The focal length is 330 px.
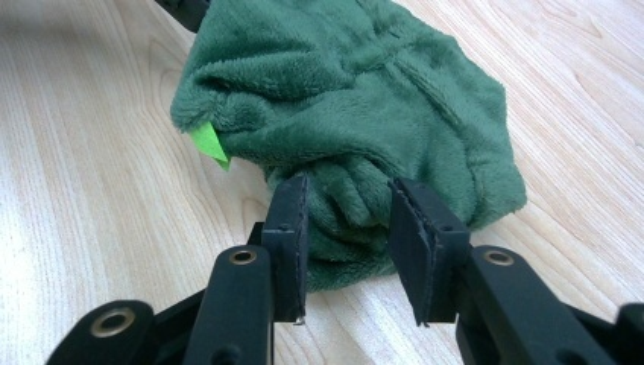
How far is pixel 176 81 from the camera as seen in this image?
0.193 m

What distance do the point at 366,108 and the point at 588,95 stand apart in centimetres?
18.2

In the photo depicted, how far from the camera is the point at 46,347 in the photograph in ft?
0.417

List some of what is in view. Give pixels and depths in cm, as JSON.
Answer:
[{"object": "small bright green tag", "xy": [207, 145], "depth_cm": 12.6}]

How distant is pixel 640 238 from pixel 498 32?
0.512 ft

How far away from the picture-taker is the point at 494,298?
0.058 meters

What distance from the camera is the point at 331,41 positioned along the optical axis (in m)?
0.139

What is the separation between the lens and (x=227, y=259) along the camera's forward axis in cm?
6.8

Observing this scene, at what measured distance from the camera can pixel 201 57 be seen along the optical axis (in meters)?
0.127

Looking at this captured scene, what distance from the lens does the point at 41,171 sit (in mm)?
161

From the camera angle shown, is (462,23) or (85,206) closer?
(85,206)

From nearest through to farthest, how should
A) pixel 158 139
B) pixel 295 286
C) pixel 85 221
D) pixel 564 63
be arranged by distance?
pixel 295 286, pixel 85 221, pixel 158 139, pixel 564 63

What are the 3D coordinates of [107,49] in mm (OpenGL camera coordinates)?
(-132, 82, -201)

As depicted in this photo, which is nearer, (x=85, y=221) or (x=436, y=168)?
(x=436, y=168)

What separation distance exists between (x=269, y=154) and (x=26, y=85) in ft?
0.544

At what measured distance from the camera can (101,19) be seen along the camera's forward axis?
21.4 cm

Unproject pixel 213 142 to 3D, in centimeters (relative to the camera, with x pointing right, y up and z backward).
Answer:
(-4.1, 1.5, -12.4)

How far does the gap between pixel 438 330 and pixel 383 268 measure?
1.64 inches
